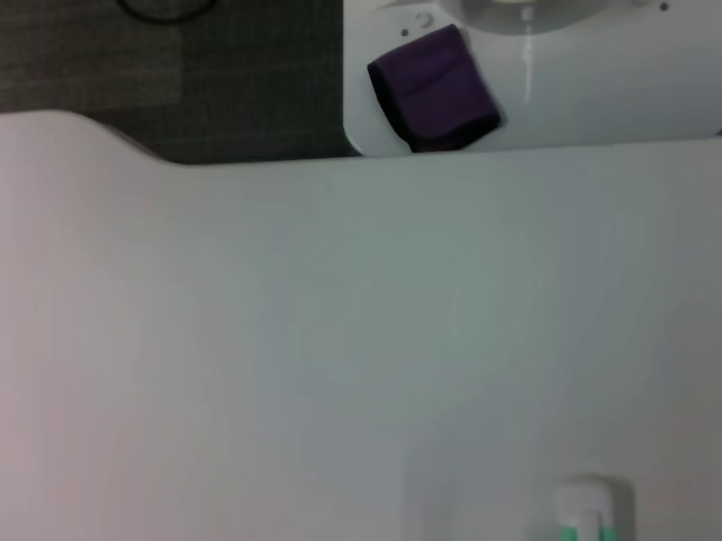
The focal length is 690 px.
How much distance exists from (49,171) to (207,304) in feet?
0.274

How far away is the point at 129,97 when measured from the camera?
1180 mm

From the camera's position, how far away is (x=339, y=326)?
0.237 meters

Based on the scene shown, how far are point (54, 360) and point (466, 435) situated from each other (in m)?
0.158

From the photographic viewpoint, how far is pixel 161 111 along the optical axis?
116.2 cm

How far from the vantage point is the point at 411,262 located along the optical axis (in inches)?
9.11

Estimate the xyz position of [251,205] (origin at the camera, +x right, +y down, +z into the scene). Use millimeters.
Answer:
(-37, -24, 246)

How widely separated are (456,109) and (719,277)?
55.7cm

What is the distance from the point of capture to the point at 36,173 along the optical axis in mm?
269

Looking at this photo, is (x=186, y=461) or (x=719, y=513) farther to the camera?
(x=186, y=461)

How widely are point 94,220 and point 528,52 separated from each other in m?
0.582

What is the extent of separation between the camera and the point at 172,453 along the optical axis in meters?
0.252

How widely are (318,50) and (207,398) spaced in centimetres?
92.7

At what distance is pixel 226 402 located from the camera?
0.811 feet

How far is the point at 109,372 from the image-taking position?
0.260m

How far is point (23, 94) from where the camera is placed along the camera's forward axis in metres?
1.234

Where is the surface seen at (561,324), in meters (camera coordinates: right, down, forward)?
(0.066, 0.016, 0.219)

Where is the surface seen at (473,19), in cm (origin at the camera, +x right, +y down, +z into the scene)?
(12.6, -26.9, 73.1)

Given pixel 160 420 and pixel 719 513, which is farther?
pixel 160 420

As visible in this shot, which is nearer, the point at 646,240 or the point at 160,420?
the point at 646,240

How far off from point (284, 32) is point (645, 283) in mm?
991
